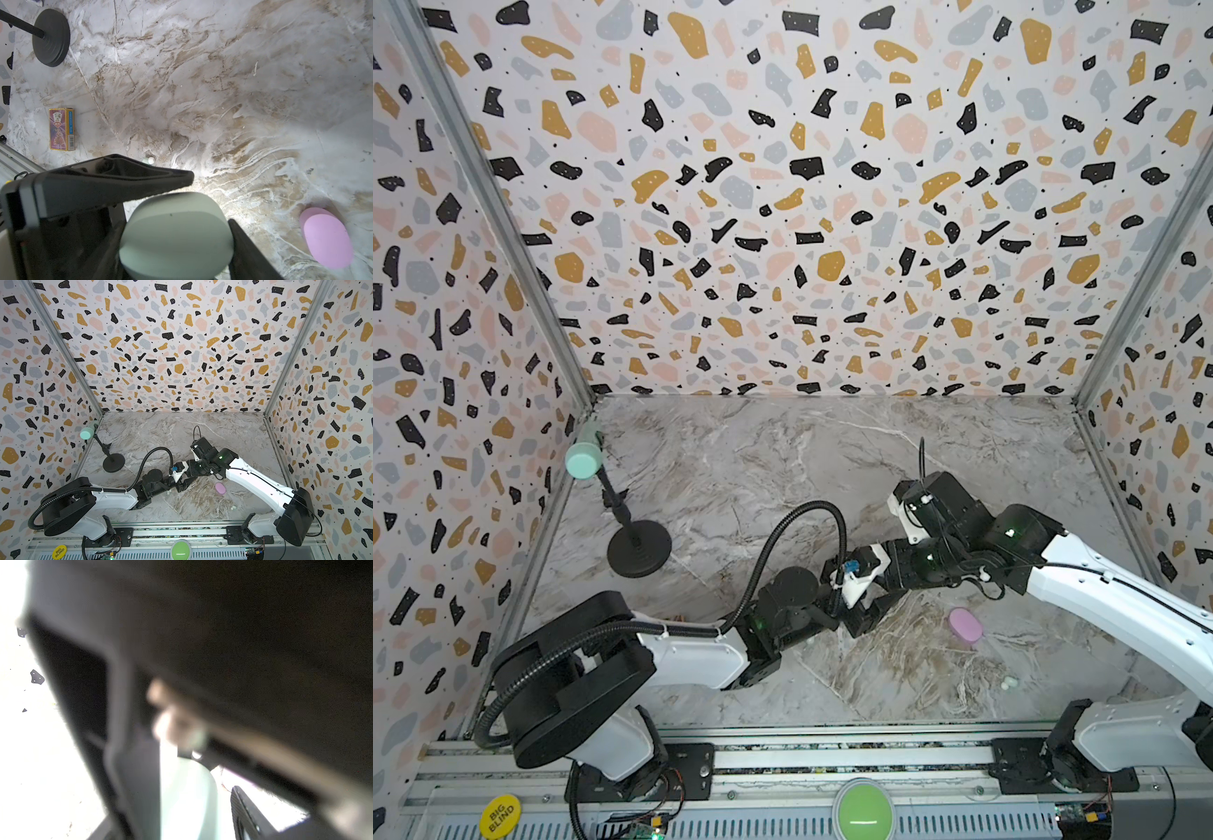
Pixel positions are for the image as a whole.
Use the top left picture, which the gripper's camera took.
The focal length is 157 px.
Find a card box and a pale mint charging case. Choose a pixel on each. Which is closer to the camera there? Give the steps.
Card box: at (62, 129), depth ~ 34.8 cm
Pale mint charging case: at (176, 225), depth ~ 7.6 cm
Comparison: 7.6 < 34.8
Answer: pale mint charging case
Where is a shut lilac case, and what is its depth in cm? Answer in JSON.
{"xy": [327, 238], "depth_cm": 18.0}
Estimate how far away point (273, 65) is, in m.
0.211
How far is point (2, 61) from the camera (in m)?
0.470
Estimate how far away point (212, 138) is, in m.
0.246
